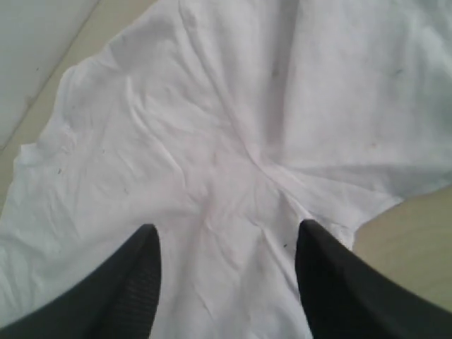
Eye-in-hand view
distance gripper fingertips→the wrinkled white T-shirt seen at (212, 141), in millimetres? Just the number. 134
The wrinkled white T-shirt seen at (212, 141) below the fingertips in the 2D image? no
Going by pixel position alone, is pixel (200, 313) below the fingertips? yes
